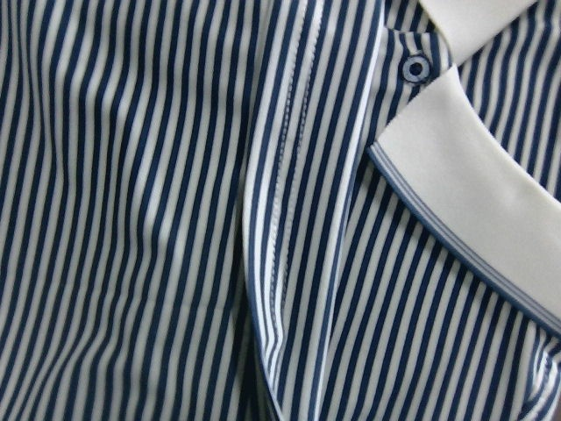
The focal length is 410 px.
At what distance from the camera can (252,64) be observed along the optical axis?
0.157 m

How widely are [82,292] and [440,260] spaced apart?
137mm

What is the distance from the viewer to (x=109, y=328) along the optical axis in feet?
0.483

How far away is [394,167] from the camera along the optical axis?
0.157 metres

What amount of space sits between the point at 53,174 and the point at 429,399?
168mm

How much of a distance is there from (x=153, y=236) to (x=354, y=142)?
8.2 centimetres

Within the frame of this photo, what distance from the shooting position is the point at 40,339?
15.1 cm

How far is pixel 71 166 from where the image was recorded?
0.509 ft

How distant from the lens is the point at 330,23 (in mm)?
156

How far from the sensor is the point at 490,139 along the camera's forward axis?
15.7 cm

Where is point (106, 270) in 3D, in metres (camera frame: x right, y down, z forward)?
(-0.065, 0.023, 0.151)

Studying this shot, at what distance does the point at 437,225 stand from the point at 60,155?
148 millimetres

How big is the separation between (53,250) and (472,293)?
6.37 inches

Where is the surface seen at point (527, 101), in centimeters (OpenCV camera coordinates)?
(9.9, -4.4, 16.4)

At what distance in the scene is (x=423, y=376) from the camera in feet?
0.510

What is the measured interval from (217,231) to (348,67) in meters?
0.080

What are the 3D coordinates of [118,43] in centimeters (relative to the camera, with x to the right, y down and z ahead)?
(-6.4, -6.5, 15.8)

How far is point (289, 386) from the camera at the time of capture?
0.148 meters
